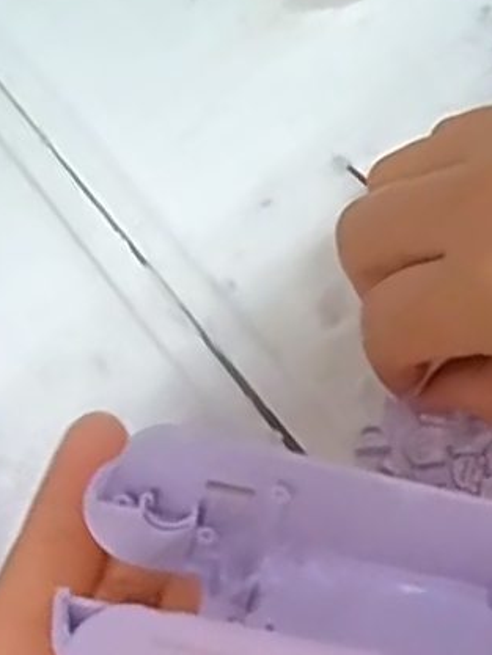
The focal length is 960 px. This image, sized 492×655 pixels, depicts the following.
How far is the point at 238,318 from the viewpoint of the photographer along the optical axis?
279 mm

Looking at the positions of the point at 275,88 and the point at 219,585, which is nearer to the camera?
the point at 219,585

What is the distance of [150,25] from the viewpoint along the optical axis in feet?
0.983

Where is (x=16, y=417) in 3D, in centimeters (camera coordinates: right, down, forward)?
(-6.5, 2.5, 28.4)

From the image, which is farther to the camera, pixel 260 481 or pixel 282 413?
pixel 282 413

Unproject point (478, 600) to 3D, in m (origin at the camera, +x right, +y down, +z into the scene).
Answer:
(0.047, 0.055, 0.198)

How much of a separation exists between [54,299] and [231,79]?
8.7 cm

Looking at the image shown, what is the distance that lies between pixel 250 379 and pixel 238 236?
0.142ft

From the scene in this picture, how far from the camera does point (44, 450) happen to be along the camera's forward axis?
0.927 feet

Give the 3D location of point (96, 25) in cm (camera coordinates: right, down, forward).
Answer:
(-4.7, -9.5, 29.9)

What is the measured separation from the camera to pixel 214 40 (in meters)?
0.299

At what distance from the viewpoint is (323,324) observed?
0.930ft

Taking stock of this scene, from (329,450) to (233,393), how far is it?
0.103ft

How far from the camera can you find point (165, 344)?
0.277 meters

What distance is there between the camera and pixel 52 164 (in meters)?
0.287

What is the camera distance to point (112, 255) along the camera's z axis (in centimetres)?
28.2

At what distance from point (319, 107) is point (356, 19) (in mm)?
31

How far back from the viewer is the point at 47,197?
28.7 centimetres

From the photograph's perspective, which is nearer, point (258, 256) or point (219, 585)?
point (219, 585)

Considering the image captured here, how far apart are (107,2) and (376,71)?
88mm

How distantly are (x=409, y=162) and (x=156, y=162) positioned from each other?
8.6 centimetres
